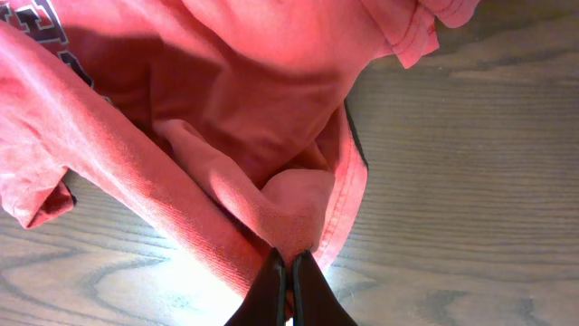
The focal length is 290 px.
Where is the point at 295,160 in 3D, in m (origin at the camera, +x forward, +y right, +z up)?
(0.219, 0.006, 0.001)

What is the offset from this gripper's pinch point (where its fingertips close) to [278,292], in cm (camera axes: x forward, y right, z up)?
(-2.9, -0.2, 0.6)

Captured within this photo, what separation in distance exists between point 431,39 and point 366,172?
107 millimetres

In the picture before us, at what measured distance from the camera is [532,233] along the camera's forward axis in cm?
23.9

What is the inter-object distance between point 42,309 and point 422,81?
1.376 ft

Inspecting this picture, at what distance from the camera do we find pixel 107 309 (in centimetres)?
29.3

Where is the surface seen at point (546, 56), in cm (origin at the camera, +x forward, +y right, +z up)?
(20.7, 18.5, 7.5)

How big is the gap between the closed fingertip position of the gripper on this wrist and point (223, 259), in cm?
4.4

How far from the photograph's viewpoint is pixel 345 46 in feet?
0.639

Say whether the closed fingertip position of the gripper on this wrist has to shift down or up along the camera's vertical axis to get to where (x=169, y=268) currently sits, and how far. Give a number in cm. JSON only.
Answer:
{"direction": "down", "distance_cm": 6.6}

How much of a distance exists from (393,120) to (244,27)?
0.128 meters

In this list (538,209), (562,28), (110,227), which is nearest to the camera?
(562,28)

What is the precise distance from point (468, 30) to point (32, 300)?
46.4cm

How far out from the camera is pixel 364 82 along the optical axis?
0.222m

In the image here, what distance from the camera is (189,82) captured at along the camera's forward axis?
21.3 cm

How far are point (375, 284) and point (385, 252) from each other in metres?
0.034

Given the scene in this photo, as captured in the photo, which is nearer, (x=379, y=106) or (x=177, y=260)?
(x=379, y=106)

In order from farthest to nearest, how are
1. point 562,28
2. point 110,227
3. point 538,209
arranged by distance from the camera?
point 110,227 > point 538,209 > point 562,28

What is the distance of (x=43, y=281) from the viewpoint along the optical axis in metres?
0.291

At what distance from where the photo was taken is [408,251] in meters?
0.252

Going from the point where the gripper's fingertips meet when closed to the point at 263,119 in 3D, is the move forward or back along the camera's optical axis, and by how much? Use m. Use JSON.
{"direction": "forward", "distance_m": 0.117}

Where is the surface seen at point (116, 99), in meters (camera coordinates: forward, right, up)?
(0.224, -0.131, 0.048)

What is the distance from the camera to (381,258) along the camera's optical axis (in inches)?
10.07

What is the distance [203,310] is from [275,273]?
25.2cm

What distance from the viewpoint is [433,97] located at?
220 millimetres

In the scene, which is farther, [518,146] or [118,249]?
[118,249]

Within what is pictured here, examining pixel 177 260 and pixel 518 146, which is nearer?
pixel 518 146
